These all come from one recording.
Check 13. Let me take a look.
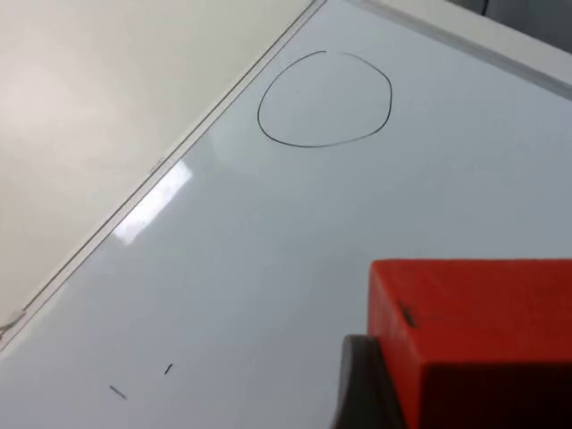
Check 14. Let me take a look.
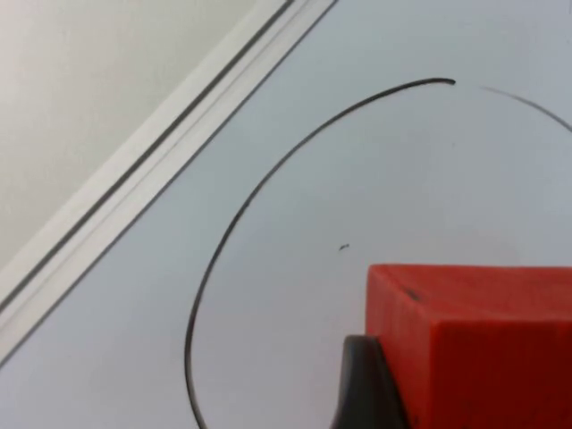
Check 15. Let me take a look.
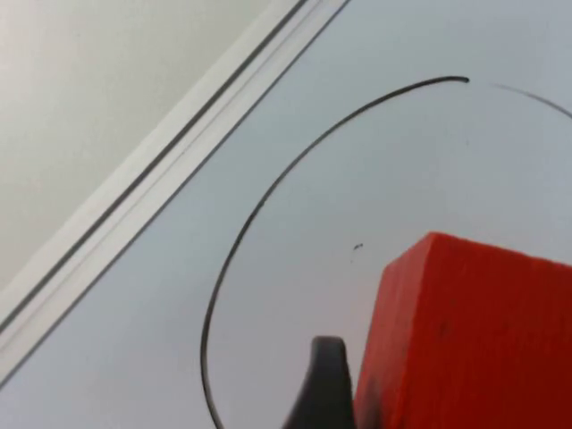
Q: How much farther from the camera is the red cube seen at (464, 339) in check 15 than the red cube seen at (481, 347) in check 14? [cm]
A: 2.3 centimetres
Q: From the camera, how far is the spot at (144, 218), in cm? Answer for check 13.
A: 50.0 centimetres
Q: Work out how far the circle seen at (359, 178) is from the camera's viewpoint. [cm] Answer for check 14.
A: 16.0 centimetres
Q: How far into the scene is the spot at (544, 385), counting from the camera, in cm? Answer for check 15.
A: 9.7 centimetres
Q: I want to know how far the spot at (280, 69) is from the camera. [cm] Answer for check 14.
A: 16.7 centimetres
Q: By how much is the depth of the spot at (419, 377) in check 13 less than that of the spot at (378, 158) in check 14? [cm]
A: 8.1 centimetres
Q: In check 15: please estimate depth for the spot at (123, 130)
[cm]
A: 16.6 centimetres
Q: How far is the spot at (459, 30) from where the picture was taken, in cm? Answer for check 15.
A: 17.2 centimetres
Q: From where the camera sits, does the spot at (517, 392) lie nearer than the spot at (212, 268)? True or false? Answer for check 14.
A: True
